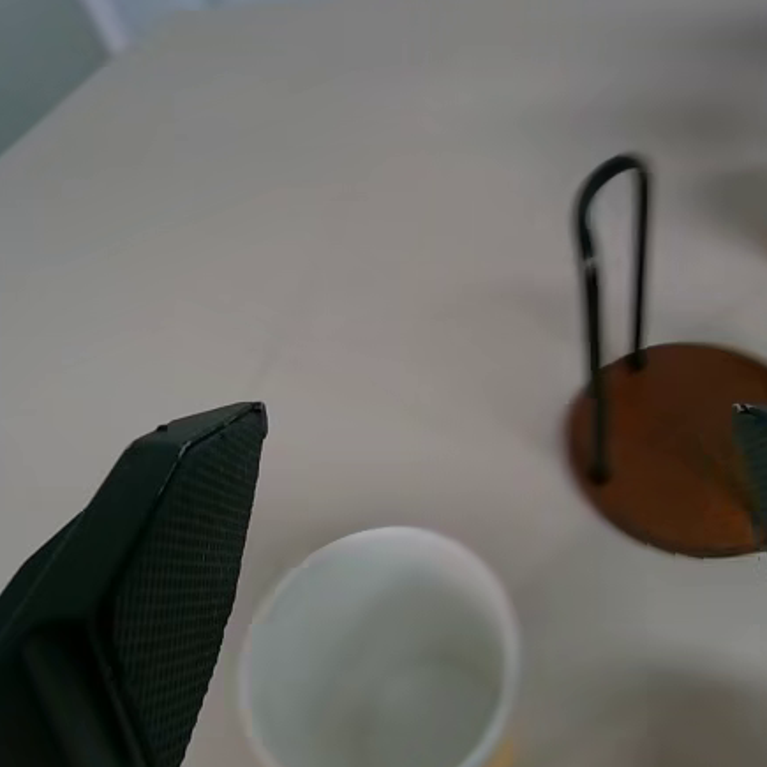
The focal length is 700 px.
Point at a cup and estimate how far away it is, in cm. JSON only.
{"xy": [379, 665], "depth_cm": 24.4}
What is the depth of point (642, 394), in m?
0.308
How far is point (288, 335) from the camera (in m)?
0.385
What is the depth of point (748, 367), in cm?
30.1
